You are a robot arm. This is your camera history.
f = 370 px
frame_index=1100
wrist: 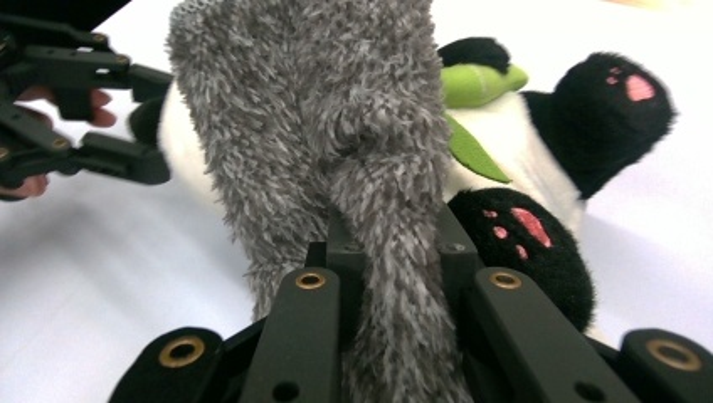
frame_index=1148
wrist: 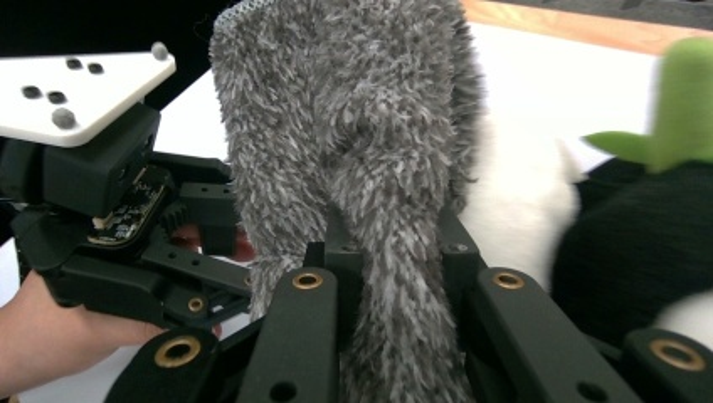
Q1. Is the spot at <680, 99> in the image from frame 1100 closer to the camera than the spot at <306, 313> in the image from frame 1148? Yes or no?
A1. No.

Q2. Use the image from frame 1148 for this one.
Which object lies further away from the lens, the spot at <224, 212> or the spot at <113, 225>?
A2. The spot at <224, 212>.

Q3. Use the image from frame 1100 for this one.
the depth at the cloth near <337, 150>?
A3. 9 centimetres.

